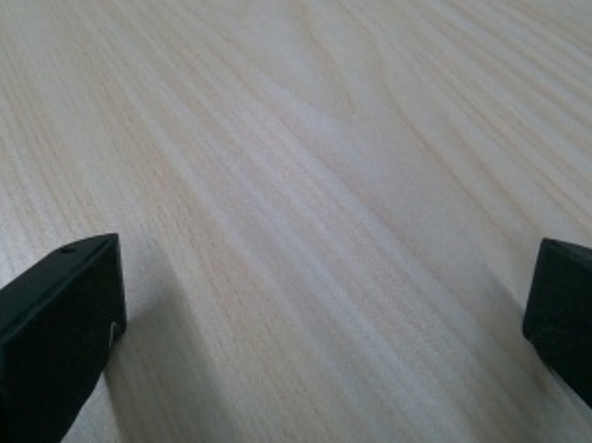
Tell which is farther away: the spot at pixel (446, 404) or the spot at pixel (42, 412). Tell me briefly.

The spot at pixel (446, 404), I'd say.

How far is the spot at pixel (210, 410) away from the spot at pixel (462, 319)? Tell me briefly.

About 6.0cm.

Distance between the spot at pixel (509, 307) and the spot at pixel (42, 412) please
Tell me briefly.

Somewhere around 9.6cm.

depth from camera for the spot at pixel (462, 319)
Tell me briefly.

10.1cm or so.

